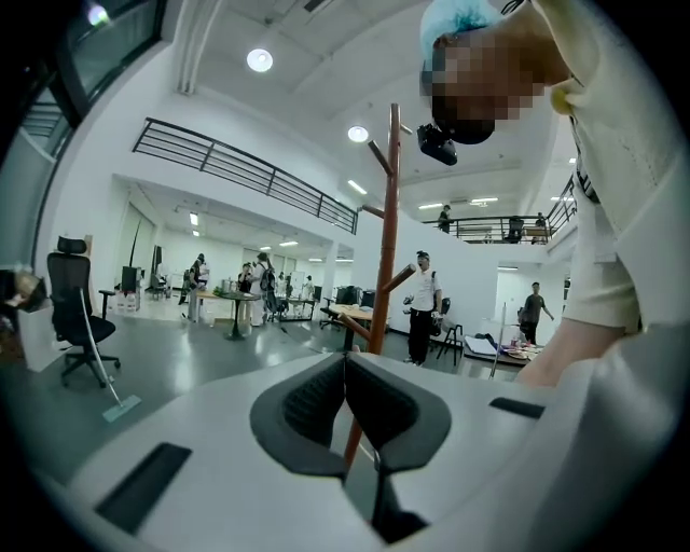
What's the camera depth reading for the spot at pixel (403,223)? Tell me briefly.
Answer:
In camera coordinates, the spot at pixel (403,223) has a depth of 4.45 m.
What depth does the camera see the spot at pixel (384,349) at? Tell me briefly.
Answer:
Along the camera's viewing axis, the spot at pixel (384,349) is 2.99 m out.
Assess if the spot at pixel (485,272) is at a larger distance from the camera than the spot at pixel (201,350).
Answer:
yes
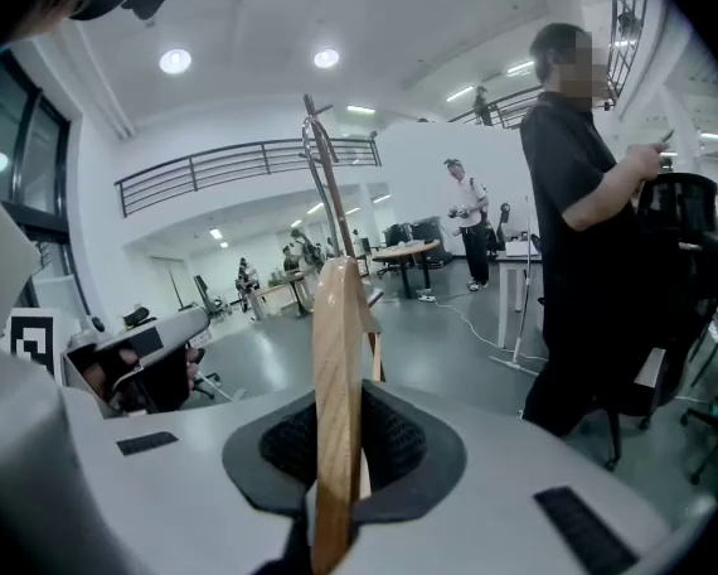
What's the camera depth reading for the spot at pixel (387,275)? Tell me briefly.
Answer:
In camera coordinates, the spot at pixel (387,275) has a depth of 4.69 m.
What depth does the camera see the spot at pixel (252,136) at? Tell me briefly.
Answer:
Along the camera's viewing axis, the spot at pixel (252,136) is 3.44 m out.
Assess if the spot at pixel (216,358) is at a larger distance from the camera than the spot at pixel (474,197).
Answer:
yes
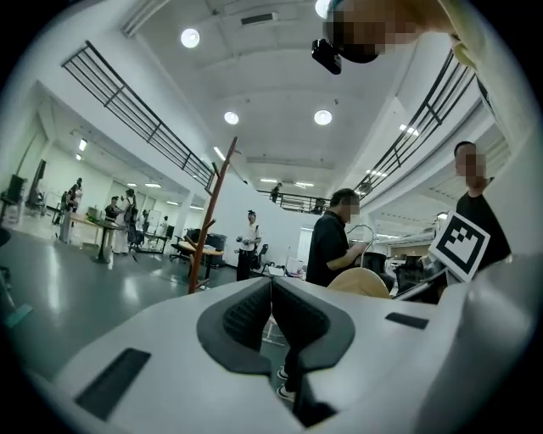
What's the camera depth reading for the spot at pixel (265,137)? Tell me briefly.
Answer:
In camera coordinates, the spot at pixel (265,137) has a depth of 5.61 m.
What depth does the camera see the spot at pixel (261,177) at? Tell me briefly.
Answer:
Along the camera's viewing axis, the spot at pixel (261,177) is 9.37 m out.
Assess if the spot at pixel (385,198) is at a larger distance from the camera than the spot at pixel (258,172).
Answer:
no
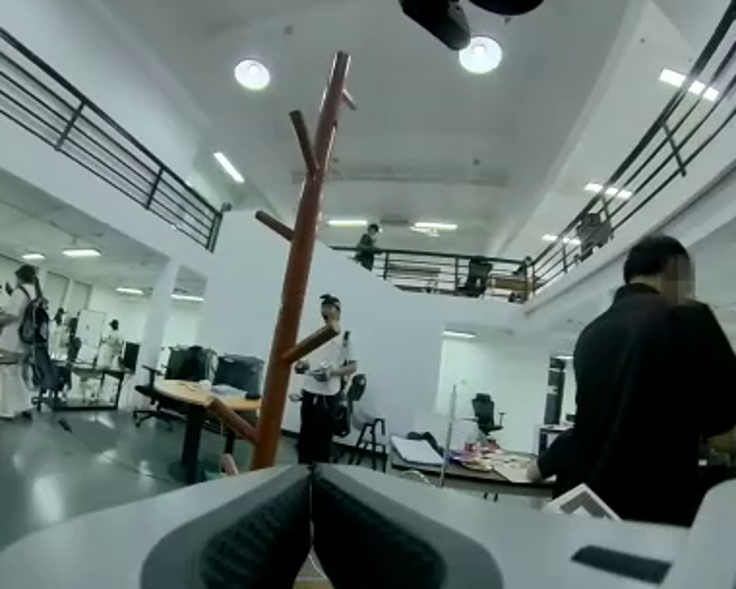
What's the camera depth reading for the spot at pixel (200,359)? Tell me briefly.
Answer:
In camera coordinates, the spot at pixel (200,359) has a depth of 3.42 m.
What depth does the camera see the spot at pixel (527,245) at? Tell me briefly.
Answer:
Along the camera's viewing axis, the spot at pixel (527,245) is 7.96 m out.
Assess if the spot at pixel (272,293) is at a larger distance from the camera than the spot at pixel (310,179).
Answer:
yes
